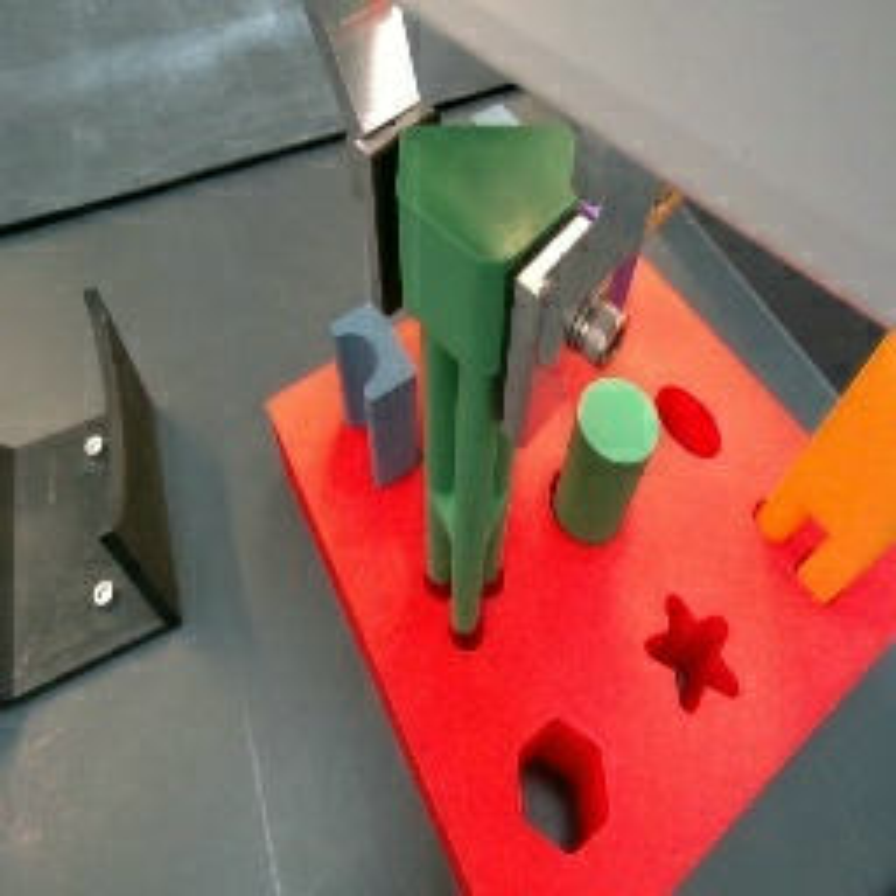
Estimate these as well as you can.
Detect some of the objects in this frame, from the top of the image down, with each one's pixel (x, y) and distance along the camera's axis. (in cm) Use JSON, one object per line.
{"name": "blue arch block", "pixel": [376, 369], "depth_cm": 24.2}
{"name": "green cylinder", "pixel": [614, 439], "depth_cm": 21.2}
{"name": "orange block", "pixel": [845, 481], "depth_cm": 21.0}
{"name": "black plastic bracket", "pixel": [85, 537], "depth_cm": 29.4}
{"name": "red shape sorter board", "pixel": [561, 666], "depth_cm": 22.4}

